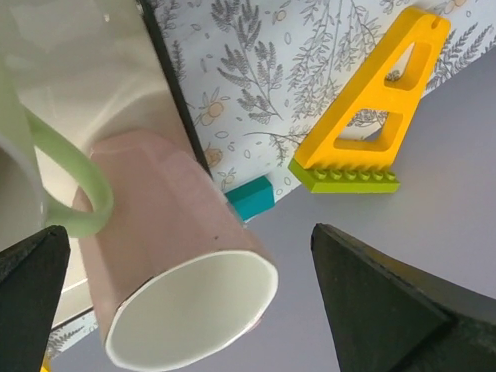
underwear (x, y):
Not found
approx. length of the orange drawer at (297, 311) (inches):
Not found
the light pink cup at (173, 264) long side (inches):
4.8
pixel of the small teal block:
(251, 195)
